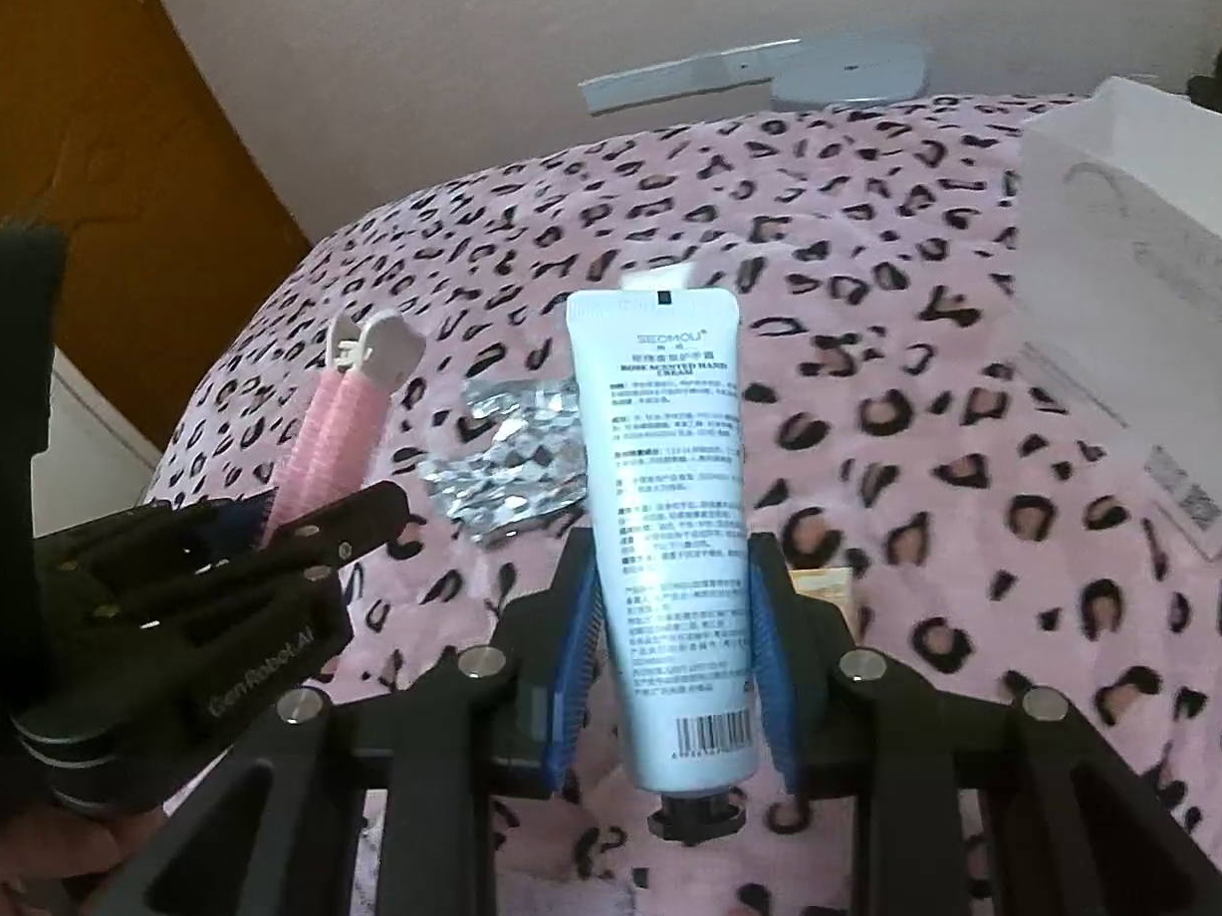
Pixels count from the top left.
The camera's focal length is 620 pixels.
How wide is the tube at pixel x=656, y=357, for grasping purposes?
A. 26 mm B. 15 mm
A
